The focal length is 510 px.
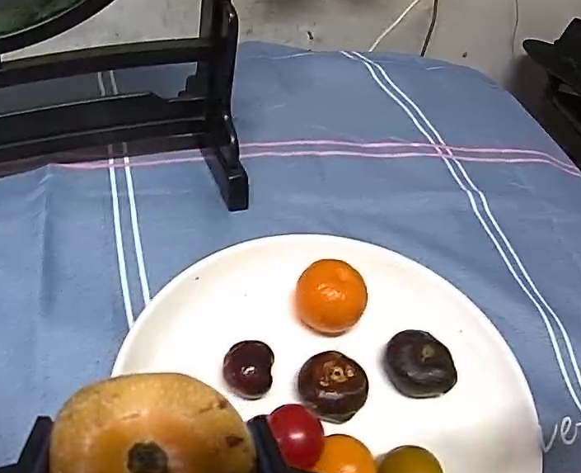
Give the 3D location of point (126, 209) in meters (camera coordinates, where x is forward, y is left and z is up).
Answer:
(0.375, 0.125, 0.022)

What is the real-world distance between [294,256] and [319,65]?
0.31 meters

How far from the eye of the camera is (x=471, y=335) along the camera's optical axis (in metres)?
0.32

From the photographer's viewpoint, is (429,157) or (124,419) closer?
(124,419)

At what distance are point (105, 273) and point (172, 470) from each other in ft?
0.84

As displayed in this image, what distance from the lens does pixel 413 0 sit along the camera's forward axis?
3.542ft

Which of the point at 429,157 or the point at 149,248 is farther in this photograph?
the point at 429,157

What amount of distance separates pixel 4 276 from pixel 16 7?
19.0 cm

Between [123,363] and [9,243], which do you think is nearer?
[123,363]

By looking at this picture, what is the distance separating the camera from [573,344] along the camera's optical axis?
355 mm

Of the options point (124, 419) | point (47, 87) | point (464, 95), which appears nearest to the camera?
point (124, 419)

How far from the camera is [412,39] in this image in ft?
3.69

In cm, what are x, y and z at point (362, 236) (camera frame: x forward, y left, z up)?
(39.5, -5.6, 0.1)

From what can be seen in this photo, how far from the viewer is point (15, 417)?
9.28 inches

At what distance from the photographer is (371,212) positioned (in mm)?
413

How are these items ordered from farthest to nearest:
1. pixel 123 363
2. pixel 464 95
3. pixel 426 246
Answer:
pixel 464 95 → pixel 426 246 → pixel 123 363

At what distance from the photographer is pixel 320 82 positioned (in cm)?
53.5

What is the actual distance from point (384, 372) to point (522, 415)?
97 millimetres

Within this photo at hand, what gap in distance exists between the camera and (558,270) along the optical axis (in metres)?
0.41

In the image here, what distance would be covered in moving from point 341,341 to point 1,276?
23.0cm

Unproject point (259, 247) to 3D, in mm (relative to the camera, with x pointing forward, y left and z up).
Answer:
(326, 20, -7)

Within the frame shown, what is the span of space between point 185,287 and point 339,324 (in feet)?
0.32

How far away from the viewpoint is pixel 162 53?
0.36 m
